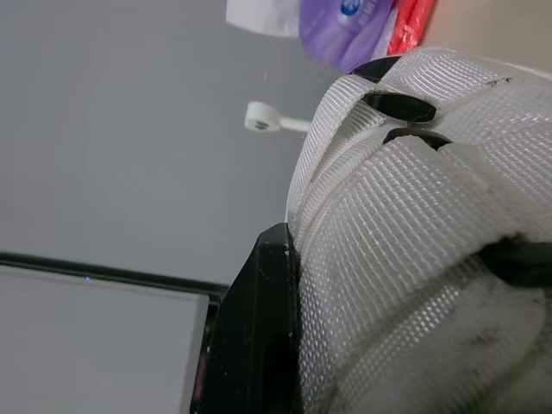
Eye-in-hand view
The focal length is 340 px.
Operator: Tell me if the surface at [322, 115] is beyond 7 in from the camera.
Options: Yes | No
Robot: No
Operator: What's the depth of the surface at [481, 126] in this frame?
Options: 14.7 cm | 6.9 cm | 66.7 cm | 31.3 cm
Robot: 6.9 cm
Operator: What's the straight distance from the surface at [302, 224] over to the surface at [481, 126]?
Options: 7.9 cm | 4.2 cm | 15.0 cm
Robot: 4.2 cm
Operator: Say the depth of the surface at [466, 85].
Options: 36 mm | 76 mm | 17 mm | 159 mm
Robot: 76 mm
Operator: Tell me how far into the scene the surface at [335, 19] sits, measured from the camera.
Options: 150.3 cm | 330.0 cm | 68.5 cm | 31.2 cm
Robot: 31.2 cm
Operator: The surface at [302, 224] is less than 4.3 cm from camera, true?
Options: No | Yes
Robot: No
